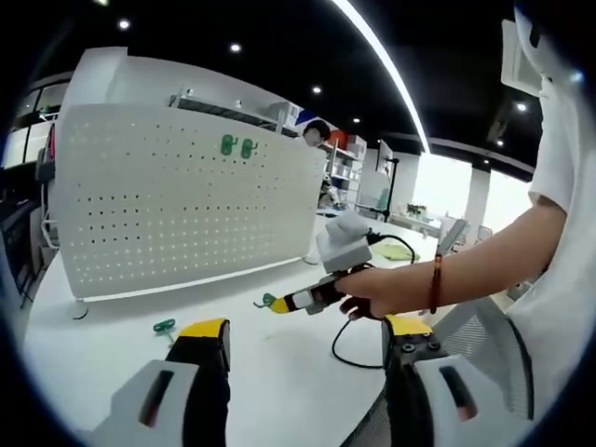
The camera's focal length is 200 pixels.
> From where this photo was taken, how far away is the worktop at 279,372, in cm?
It's about 22.7 cm away.
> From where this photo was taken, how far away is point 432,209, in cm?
It's about 474.1 cm away.
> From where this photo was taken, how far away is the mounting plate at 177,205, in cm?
It's about 32.4 cm away.
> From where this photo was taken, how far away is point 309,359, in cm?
It's about 26.2 cm away.
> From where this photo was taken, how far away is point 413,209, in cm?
It's about 355.7 cm away.
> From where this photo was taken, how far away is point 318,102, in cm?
It's about 369.3 cm away.
